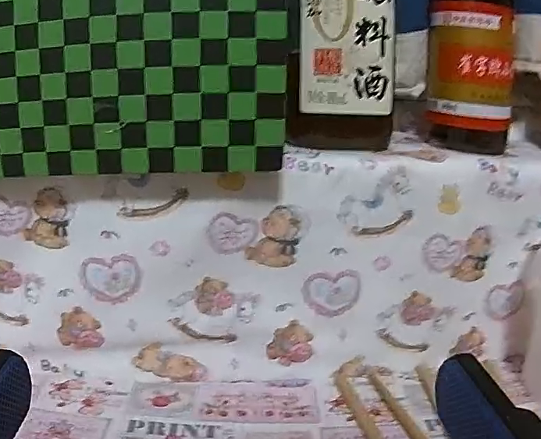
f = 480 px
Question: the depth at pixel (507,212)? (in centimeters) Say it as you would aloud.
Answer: Twenty-nine centimetres

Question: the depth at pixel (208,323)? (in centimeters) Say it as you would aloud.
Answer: Twenty-eight centimetres

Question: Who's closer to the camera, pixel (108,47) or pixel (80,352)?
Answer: Pixel (108,47)

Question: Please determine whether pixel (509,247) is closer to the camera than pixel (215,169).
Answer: No

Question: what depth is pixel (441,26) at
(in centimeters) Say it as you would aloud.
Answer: Twenty-nine centimetres

